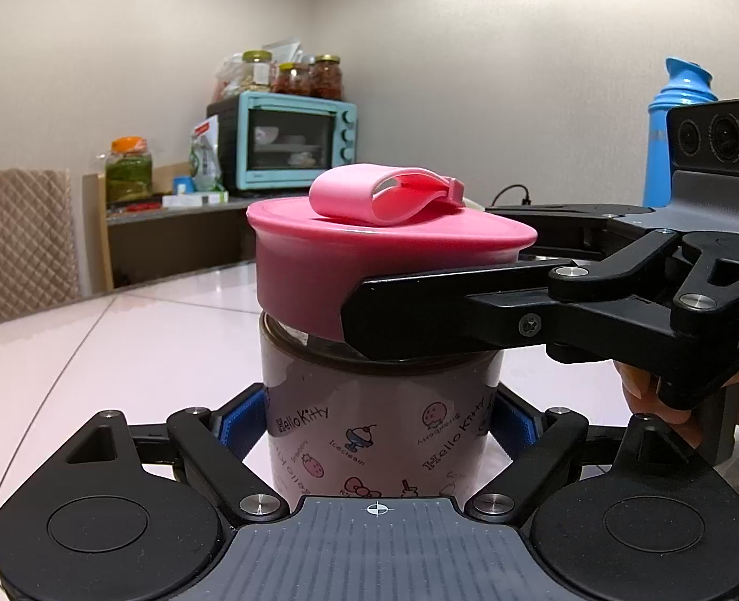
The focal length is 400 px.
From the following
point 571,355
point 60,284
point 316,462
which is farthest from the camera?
point 60,284

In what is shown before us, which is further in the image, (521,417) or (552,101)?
(552,101)

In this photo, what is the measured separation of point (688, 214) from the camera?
0.423ft

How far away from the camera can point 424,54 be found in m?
1.063

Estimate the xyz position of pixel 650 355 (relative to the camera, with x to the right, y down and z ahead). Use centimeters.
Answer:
(5.2, 1.0, 6.0)

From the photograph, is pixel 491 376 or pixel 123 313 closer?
pixel 491 376

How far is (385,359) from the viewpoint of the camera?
3.60 inches

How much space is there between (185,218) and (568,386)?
1.153m

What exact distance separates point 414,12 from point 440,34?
0.139 metres

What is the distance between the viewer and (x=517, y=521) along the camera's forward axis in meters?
0.059

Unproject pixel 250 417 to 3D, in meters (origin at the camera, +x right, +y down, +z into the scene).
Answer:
(-0.035, 0.034, 0.110)

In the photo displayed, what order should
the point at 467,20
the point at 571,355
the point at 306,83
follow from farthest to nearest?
the point at 306,83 > the point at 467,20 > the point at 571,355

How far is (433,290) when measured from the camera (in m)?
0.087

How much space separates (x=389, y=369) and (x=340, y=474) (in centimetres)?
3.5

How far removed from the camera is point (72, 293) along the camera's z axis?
0.850m

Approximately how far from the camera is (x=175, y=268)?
44.83 inches

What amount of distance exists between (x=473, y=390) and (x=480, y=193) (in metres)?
1.060

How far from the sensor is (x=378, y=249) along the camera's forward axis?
0.286 ft

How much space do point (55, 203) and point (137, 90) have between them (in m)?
0.447

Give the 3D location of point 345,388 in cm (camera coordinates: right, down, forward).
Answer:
(-0.6, 2.1, 9.4)

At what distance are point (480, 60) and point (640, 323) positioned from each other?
45.84 inches

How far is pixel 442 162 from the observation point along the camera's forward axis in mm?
1122

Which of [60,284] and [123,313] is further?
[60,284]
